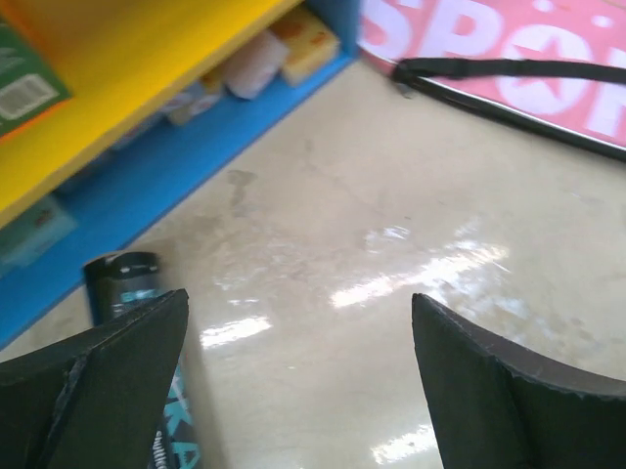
Q1. depth from camera for the point at x=562, y=140
(Unit: millimetres)
A1. 396 mm

Q2. Now find how far the point at x=582, y=139 is from the point at x=562, y=140. (Unit: millimetres)
A2. 17 mm

Q3. Tell me the distance from the viewpoint to the point at x=582, y=139. (Unit: millimetres)
A3. 385 mm

